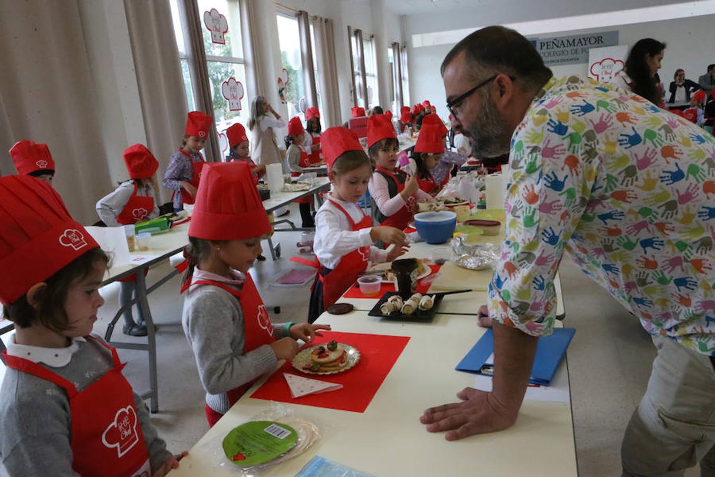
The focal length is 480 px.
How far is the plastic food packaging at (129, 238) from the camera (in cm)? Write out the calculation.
Opposite edges: (127, 225), (135, 251)
Real span ≈ 14.7 cm
Apparent span = √((135 - 127)² + (251 - 225)²) = 27 px
Depth = focal length · real span / apparent span = 480 · 14.7 / 27 = 261.3 cm
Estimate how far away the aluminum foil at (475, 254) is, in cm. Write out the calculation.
Opposite edges: (449, 244), (499, 259)
Real span ≈ 20.5 cm
Apparent span = √((499 - 449)² + (259 - 244)²) = 52 px
Depth = focal length · real span / apparent span = 480 · 20.5 / 52 = 189.2 cm
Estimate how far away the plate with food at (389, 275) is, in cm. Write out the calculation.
Opposite edges: (367, 272), (431, 270)
Real span ≈ 25.1 cm
Apparent span = √((431 - 367)² + (272 - 270)²) = 64 px
Depth = focal length · real span / apparent span = 480 · 25.1 / 64 = 188.2 cm
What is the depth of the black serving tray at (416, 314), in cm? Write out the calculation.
Opposite edges: (374, 305), (438, 308)
Real span ≈ 19.7 cm
Apparent span = √((438 - 374)² + (308 - 305)²) = 64 px
Depth = focal length · real span / apparent span = 480 · 19.7 / 64 = 147.8 cm
